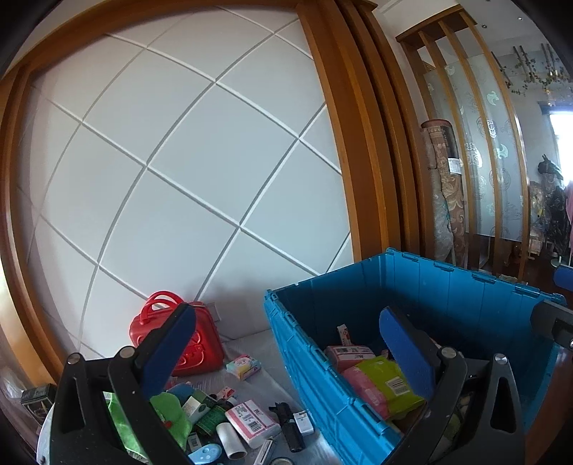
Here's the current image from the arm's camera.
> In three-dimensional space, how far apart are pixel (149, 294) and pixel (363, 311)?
Around 74.4 centimeters.
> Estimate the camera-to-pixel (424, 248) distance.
Around 93.2 centimeters.
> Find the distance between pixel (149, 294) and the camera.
Around 68.7 centimeters.
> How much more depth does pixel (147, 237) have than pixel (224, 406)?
Around 23.3 centimeters.
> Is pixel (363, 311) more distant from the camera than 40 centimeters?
Yes.
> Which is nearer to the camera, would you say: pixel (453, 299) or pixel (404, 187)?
Pixel (453, 299).
